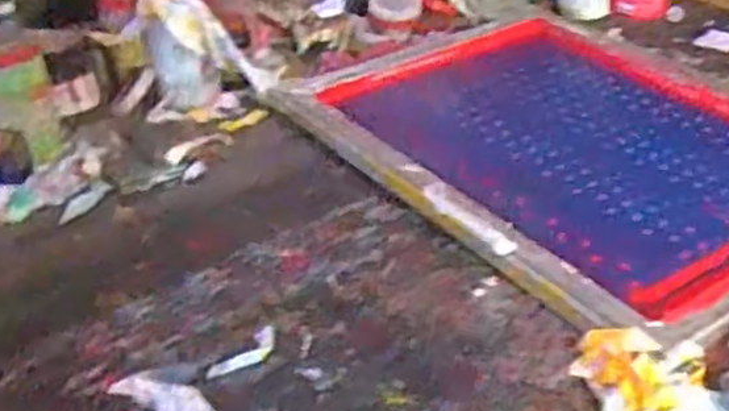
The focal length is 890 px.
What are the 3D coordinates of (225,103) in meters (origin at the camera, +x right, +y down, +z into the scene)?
(-0.220, -0.163, 1.437)

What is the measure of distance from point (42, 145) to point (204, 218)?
27.2 centimetres

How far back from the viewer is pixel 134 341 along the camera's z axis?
95.6 cm

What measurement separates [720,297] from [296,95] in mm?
730

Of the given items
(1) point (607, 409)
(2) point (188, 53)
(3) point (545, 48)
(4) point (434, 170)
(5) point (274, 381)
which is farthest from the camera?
(3) point (545, 48)

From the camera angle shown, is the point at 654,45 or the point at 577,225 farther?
the point at 654,45

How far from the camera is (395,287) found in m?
0.982

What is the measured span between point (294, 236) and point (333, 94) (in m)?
0.345

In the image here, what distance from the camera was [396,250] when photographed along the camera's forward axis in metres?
1.043

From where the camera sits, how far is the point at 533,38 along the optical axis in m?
1.581

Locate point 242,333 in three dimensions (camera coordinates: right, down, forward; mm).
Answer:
(-126, 134, 952)

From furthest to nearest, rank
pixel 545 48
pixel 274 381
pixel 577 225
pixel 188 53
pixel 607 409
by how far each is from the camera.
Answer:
pixel 545 48
pixel 188 53
pixel 577 225
pixel 274 381
pixel 607 409

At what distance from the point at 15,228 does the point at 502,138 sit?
646mm

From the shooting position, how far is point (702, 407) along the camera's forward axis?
0.770m

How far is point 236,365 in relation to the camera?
35.69 inches

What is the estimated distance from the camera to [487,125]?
125.4cm

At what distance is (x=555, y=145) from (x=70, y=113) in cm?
71.1

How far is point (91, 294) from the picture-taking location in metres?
1.032

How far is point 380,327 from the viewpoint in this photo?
92.6 cm

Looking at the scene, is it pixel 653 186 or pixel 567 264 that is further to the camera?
pixel 653 186

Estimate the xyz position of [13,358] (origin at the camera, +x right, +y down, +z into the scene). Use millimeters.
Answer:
(-359, 157, 956)

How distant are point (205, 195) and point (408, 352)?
0.421 m

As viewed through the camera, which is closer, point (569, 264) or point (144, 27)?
point (569, 264)
